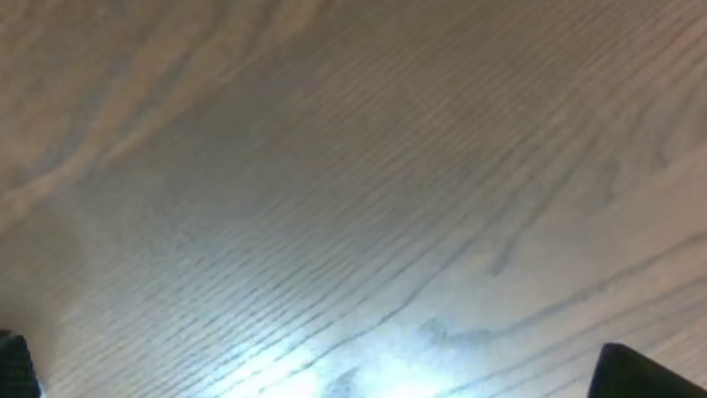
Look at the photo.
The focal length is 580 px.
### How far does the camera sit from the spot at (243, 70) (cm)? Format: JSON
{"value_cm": 30.6}

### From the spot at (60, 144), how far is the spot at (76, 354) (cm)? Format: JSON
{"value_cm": 12.3}

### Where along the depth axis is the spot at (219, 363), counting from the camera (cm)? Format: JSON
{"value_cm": 34.1}

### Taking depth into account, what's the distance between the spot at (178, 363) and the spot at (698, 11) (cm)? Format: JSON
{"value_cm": 35.3}

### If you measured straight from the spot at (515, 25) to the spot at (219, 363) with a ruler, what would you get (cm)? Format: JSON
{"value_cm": 25.3}

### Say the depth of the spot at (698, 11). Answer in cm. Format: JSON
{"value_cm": 32.9}

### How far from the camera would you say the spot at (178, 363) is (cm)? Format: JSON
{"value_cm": 33.8}

